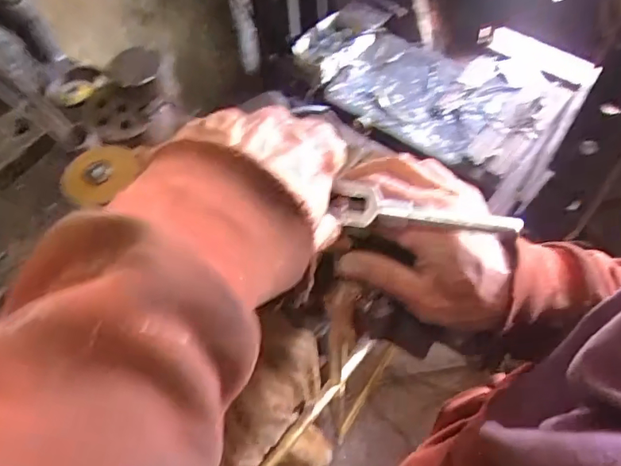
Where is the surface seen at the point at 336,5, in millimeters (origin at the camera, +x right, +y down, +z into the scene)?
(77, -675, 1495)

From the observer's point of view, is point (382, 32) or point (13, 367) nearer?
point (13, 367)

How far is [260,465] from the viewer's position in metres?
0.54

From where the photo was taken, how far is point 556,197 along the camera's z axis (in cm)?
113.0

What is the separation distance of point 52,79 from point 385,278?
2.109 feet

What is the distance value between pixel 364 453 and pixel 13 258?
0.97m

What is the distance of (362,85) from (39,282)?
1339 millimetres

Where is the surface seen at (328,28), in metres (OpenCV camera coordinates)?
(0.052, -0.591, 1.457)

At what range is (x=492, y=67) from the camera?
1371 millimetres

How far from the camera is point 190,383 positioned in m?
0.15

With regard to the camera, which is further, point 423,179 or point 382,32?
point 382,32

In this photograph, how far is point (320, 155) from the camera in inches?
8.91

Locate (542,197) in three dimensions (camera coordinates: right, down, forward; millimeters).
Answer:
(526, -81, 1129)

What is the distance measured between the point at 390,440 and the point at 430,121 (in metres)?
0.83

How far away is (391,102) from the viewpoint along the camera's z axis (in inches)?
53.10

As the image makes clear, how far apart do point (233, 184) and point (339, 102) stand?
1247mm

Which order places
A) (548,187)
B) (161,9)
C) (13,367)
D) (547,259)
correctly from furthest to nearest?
(161,9) → (548,187) → (547,259) → (13,367)

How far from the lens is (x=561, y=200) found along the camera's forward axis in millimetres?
1136

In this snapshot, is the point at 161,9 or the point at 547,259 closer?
the point at 547,259

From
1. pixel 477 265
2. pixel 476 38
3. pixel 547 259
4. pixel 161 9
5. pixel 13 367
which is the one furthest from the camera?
pixel 476 38

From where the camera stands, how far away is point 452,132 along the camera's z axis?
50.62 inches

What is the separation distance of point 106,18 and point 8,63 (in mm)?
554

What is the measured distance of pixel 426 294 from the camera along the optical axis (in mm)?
319
